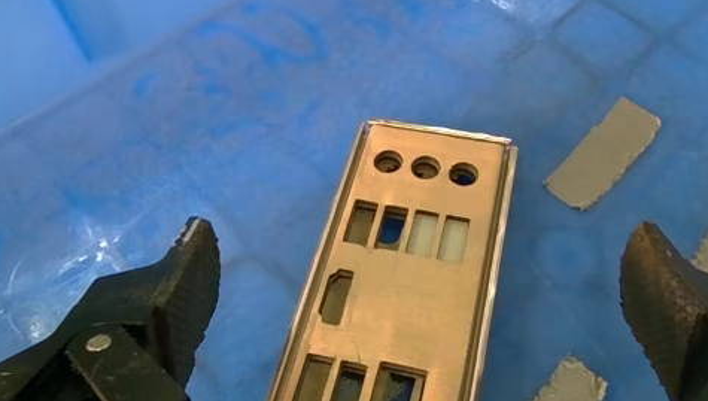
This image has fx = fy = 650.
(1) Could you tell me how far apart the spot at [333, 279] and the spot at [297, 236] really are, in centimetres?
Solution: 2.9 centimetres.
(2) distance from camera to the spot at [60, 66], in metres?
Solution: 0.237 metres.
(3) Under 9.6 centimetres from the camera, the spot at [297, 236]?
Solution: No.
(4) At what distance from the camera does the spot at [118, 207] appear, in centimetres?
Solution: 21.7 centimetres.
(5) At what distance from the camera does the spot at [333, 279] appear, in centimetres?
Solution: 18.0 centimetres.
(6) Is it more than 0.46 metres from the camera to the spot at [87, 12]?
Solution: No.
